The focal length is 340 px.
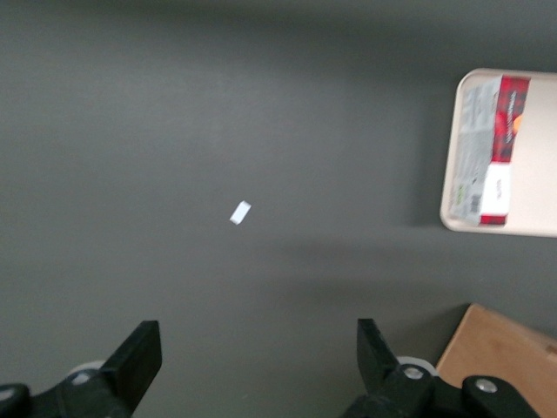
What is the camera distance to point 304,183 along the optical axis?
579 mm

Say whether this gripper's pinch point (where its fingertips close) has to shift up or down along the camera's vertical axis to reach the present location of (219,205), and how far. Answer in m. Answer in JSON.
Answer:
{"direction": "up", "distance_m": 0.067}

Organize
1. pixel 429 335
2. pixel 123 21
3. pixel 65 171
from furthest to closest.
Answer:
1. pixel 429 335
2. pixel 65 171
3. pixel 123 21

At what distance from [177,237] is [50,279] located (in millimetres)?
246

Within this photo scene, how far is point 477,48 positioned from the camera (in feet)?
1.80

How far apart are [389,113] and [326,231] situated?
0.22 metres

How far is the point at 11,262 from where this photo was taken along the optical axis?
1.966 ft

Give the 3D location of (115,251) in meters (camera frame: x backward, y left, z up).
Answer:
(-0.596, 0.294, -0.067)

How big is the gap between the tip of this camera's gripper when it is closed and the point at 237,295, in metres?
0.46

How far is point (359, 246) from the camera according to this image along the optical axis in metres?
0.60

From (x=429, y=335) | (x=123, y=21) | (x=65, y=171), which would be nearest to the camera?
(x=123, y=21)

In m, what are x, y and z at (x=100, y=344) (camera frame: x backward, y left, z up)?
(-0.626, 0.337, -0.244)

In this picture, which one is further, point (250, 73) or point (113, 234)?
point (113, 234)

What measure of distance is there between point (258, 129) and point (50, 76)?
13.83 inches

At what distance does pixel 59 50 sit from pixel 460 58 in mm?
653

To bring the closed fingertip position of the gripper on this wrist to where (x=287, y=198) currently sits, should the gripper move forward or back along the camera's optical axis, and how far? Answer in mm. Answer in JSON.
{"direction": "forward", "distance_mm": 420}

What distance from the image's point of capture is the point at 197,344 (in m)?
0.63

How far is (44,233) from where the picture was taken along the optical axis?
0.59 metres

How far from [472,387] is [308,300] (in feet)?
1.74

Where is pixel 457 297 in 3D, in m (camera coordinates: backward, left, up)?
(-0.616, -0.324, -0.154)

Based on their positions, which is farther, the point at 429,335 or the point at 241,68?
the point at 429,335

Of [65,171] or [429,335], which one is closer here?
[65,171]

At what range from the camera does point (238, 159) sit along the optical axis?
572mm

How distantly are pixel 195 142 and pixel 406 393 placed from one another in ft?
1.75

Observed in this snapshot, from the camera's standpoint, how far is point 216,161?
0.57 m

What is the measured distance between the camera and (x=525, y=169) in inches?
22.81

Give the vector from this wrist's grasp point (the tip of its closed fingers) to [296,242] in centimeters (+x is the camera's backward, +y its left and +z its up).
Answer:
(-43.2, -3.9, 0.1)
